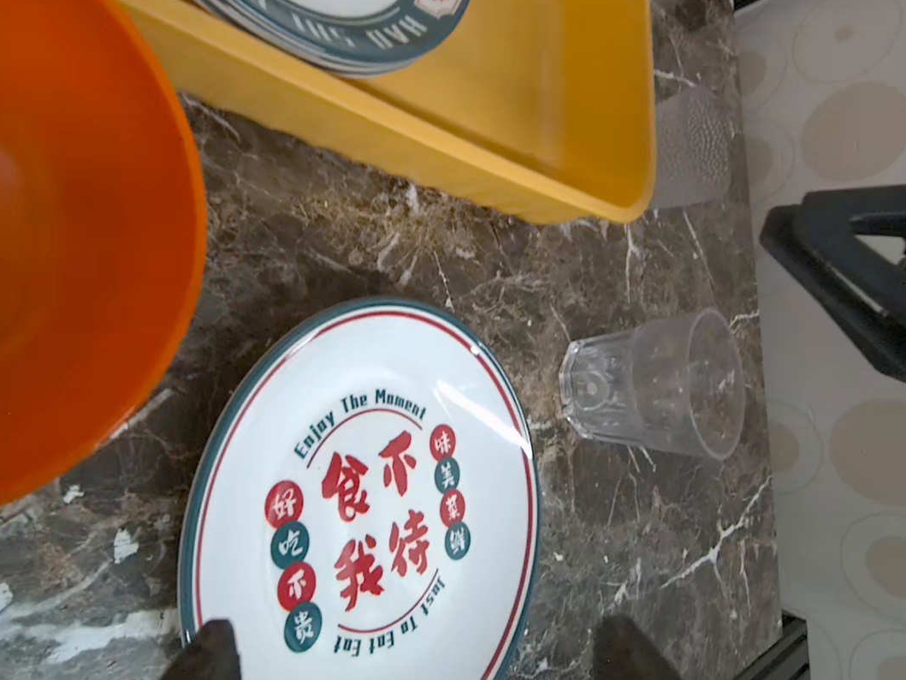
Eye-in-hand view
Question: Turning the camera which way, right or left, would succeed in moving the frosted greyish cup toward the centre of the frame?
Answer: right

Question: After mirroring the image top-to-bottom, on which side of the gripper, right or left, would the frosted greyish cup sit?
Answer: right

